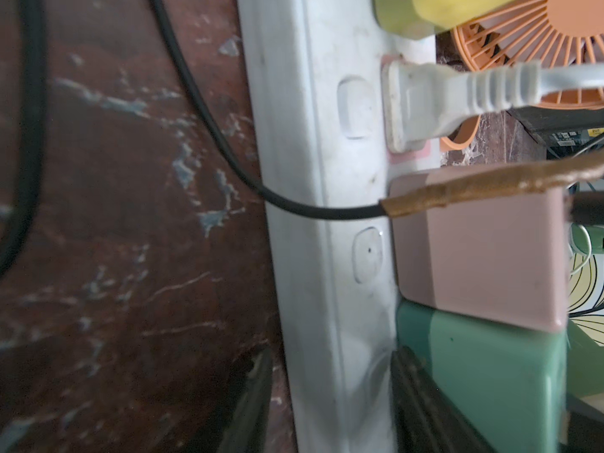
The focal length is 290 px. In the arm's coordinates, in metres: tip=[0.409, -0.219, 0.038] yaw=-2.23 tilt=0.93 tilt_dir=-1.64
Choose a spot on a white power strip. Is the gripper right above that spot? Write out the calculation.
White power strip: at (306, 147)
Going straight down, the gripper lands at: (330, 358)
Gap right in the picture: about -0.015 m
Gap up in the picture: about 0.064 m
Picture right, in the arm's axes = (cos(yaw), sin(yaw)) = (cos(-2.23), sin(-2.23)) = (-0.612, -0.790)
Picture up, in the arm's axes = (-sin(yaw), cos(yaw)) = (0.790, -0.612)
Move = gap right * picture right + gap up * picture up = -0.015 * (-0.612, -0.790) + 0.064 * (0.790, -0.612) = (0.060, -0.027) m
New position = tip + move = (0.409, -0.219) + (0.060, -0.027) = (0.469, -0.246) m
Length of the move = sqrt(0.060^2 + (-0.027)^2) = 0.066 m
Lined up (within 0.02 m)? 0.066 >= 0.02, so no
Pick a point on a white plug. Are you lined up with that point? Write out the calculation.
White plug: at (421, 107)
Going straight down, the gripper lands at: (330, 358)
Gap right in the picture: about 0.017 m
Gap up in the picture: about 0.078 m
Picture right, in the arm's axes = (cos(yaw), sin(yaw)) = (cos(-2.23), sin(-2.23)) = (-0.612, -0.790)
Picture up, in the arm's axes = (-sin(yaw), cos(yaw)) = (0.790, -0.612)
Move = gap right * picture right + gap up * picture up = 0.017 * (-0.612, -0.790) + 0.078 * (0.790, -0.612) = (0.051, -0.061) m
New position = tip + move = (0.409, -0.219) + (0.051, -0.061) = (0.460, -0.280) m
Length of the move = sqrt(0.051^2 + (-0.061)^2) = 0.080 m
Lined up (within 0.02 m)? 0.080 >= 0.02, so no
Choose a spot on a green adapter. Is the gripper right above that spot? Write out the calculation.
Green adapter: at (497, 385)
Going straight down, the gripper lands at: (330, 358)
Gap right in the picture: about 0.025 m
Gap up in the picture: about -0.001 m
Picture right, in the arm's axes = (cos(yaw), sin(yaw)) = (cos(-2.23), sin(-2.23)) = (-0.612, -0.790)
Picture up, in the arm's axes = (-sin(yaw), cos(yaw)) = (0.790, -0.612)
Move = gap right * picture right + gap up * picture up = 0.025 * (-0.612, -0.790) + (-0.001) * (0.790, -0.612) = (-0.016, -0.019) m
New position = tip + move = (0.409, -0.219) + (-0.016, -0.019) = (0.393, -0.238) m
Length of the move = sqrt((-0.016)^2 + (-0.019)^2) = 0.025 m
Lined up (within 0.02 m)? 0.025 >= 0.02, so no
